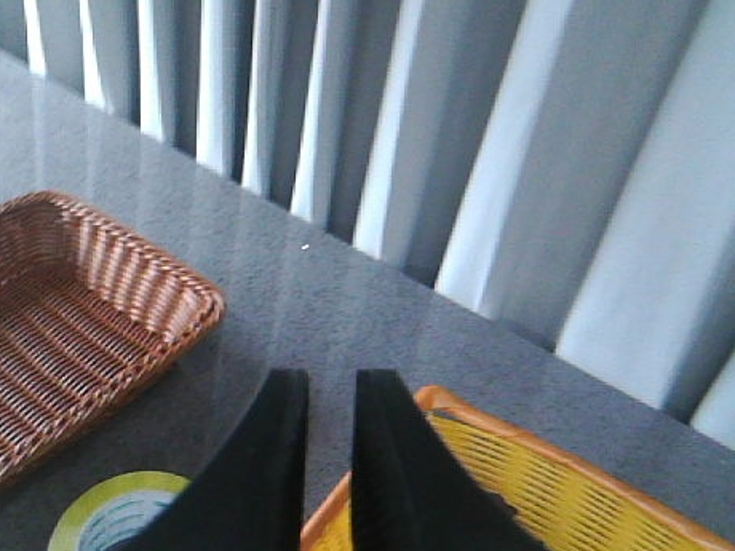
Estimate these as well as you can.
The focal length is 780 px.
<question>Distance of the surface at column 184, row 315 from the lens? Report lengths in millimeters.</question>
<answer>651 millimeters</answer>
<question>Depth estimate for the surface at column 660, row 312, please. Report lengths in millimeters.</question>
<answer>670 millimeters</answer>
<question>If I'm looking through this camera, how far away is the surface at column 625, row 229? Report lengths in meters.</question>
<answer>0.66 meters</answer>
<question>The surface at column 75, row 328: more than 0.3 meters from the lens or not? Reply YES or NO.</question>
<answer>YES</answer>
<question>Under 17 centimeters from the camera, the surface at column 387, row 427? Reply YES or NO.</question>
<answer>YES</answer>
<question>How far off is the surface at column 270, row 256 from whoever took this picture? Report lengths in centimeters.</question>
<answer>79 centimeters</answer>
